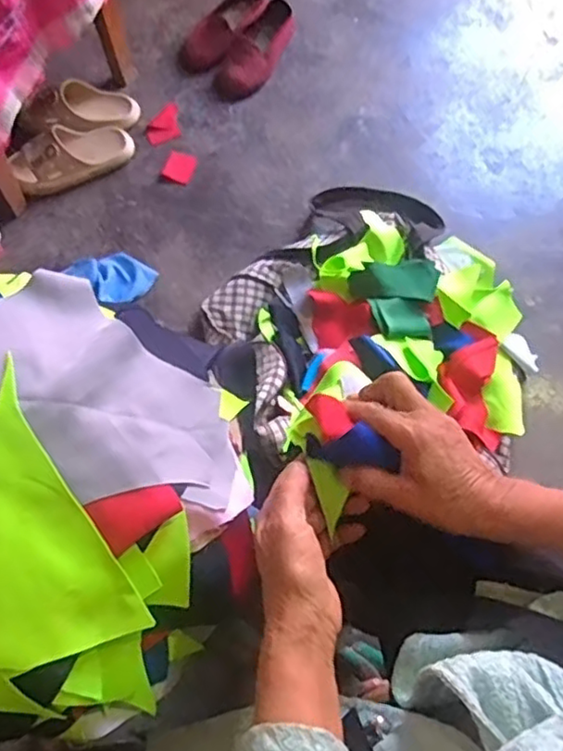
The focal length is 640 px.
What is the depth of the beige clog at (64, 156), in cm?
108.3
